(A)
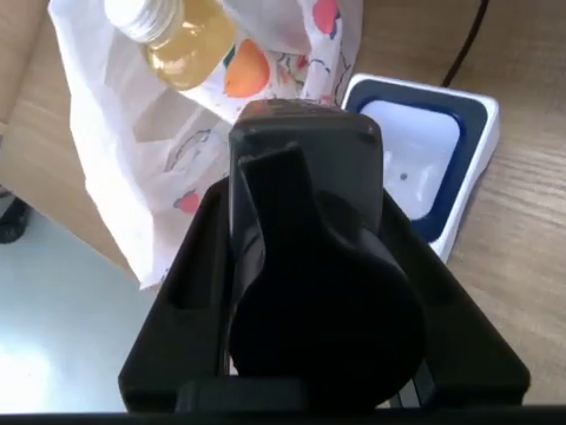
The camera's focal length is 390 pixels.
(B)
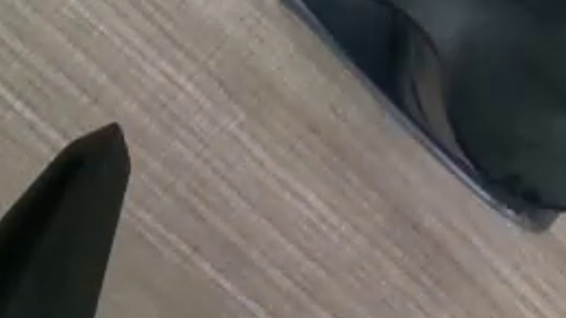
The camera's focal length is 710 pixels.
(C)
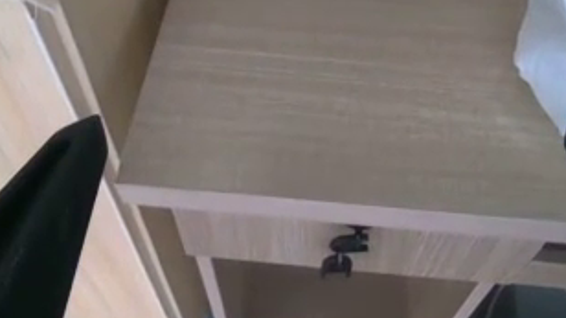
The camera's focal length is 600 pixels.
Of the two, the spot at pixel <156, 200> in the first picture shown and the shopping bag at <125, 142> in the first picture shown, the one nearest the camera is the shopping bag at <125, 142> in the first picture shown.
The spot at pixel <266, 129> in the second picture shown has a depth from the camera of 21 cm.
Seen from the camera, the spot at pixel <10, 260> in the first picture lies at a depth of 178 cm.
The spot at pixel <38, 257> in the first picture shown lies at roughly 169 cm from the camera.
